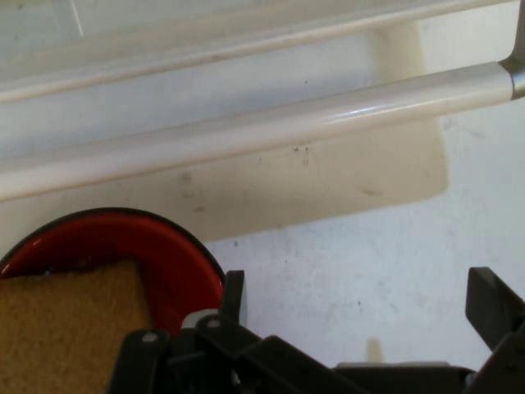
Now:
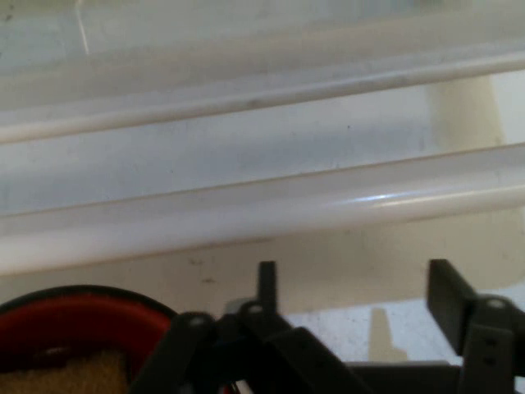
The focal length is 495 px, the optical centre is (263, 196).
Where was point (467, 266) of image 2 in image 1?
[400, 184]
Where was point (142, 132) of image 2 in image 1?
[138, 96]
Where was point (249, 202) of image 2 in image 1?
[218, 132]
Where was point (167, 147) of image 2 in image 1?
[160, 107]
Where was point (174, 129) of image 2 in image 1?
[164, 92]
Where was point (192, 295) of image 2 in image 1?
[187, 220]
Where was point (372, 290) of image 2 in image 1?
[326, 207]
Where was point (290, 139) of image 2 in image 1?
[259, 94]
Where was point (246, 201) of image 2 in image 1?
[216, 132]
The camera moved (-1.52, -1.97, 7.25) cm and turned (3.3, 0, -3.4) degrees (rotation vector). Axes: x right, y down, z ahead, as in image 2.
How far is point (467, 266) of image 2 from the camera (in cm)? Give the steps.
Match in image 1: (400, 184)
Lens distortion: small
Corrected for the turn = (400, 184) rotated by (-3.3, 0, 3.4) degrees = (400, 221)
Shift in x = 400 − 467 = -67 px
Pixels from centre = 400 − 263 = 137 px
Depth = (focal length × move right − pixels from centre × move ahead) / shift = (495 × (-1.52) − 137 × 7.25) / (-67) = (-752.4 − 993.25) / (-67) = -1745.65 / (-67) = 26.1 cm
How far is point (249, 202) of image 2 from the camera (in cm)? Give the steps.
Match in image 1: (218, 132)
Lens distortion: small
Corrected for the turn = (218, 132) rotated by (-3.3, 0, 3.4) degrees = (221, 158)
Shift in y = 158 − 202 = -44 px
Pixels from centre = 158 − 196 = -38 px
Depth = (focal length × move down − pixels from centre × move ahead) / shift = (495 × (-1.97) − (-38) × 7.25) / (-44) = (-975.15 − (-275.5)) / (-44) = -699.65 / (-44) = 15.9 cm
